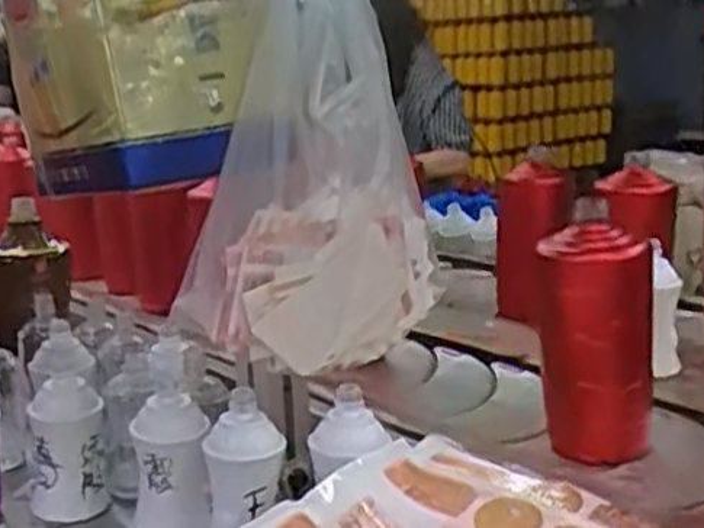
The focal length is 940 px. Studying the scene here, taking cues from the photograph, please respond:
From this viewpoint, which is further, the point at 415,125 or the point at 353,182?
the point at 415,125

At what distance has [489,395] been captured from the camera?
0.86m

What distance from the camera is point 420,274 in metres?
0.66

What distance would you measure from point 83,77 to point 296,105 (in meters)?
0.14

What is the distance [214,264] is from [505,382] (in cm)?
38.7

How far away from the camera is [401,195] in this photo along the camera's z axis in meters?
0.62

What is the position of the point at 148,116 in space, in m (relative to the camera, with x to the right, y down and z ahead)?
(-0.122, -0.089, 0.560)

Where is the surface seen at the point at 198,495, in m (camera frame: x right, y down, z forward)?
(-0.107, 0.162, 0.651)

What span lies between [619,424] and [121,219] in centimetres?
60.5

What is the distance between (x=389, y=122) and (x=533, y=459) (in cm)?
31.9

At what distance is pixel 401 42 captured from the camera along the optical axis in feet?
6.86

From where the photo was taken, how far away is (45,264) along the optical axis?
0.89 m

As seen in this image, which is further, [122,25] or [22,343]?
[22,343]

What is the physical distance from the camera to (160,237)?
45.49 inches

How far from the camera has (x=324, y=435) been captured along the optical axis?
25.18 inches

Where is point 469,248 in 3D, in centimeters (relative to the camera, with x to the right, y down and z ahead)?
(16.4, -2.1, 131.9)

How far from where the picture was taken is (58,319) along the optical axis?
789 mm

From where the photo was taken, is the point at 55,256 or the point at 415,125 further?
the point at 415,125

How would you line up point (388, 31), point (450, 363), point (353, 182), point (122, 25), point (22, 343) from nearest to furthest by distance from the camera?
point (122, 25)
point (353, 182)
point (22, 343)
point (450, 363)
point (388, 31)

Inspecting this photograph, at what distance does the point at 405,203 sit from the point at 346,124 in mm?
87

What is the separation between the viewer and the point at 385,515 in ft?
1.92

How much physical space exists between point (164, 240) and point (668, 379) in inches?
24.31

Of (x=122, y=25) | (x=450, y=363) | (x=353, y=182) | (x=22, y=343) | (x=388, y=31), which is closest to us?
(x=122, y=25)
